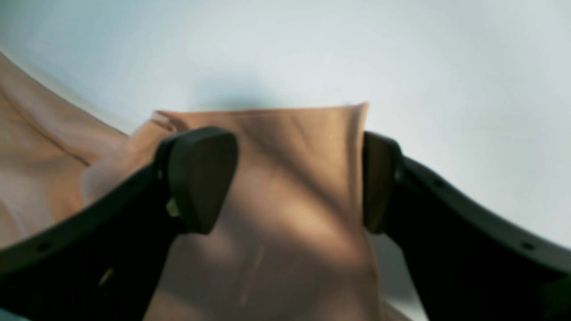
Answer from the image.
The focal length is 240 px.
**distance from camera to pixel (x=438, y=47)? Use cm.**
Looks like 10.4 centimeters.

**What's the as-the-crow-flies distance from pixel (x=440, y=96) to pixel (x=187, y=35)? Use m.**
It comes to 0.123 meters.

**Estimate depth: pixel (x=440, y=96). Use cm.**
Estimated at 10.6 centimeters.

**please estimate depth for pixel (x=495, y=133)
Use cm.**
Maybe 10.3 centimeters.

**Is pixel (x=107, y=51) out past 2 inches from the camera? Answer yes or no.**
Yes

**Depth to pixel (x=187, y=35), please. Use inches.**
Around 4.8 inches.

